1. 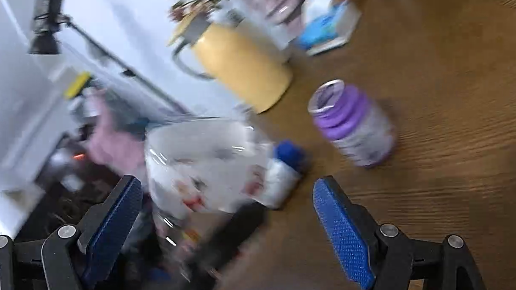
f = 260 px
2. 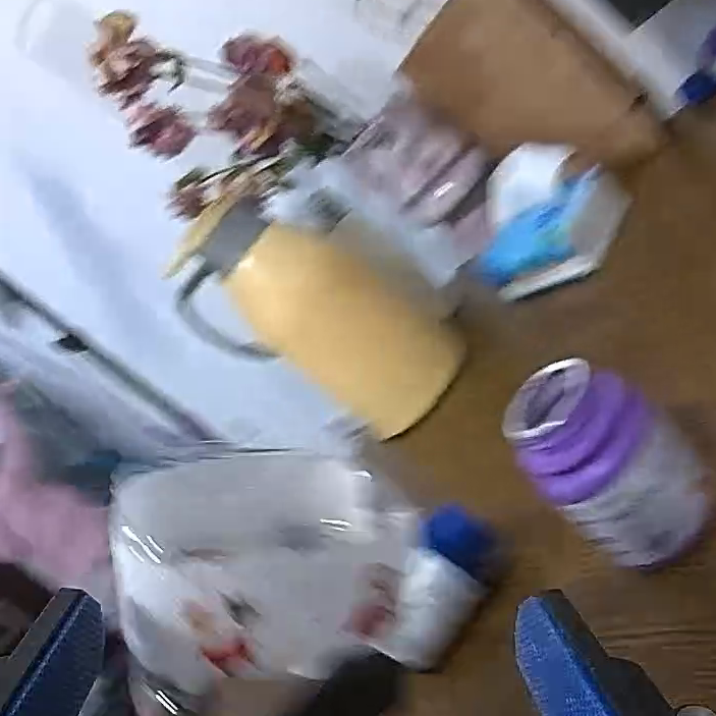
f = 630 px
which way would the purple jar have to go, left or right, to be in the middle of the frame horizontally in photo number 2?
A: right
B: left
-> B
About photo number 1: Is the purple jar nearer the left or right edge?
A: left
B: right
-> B
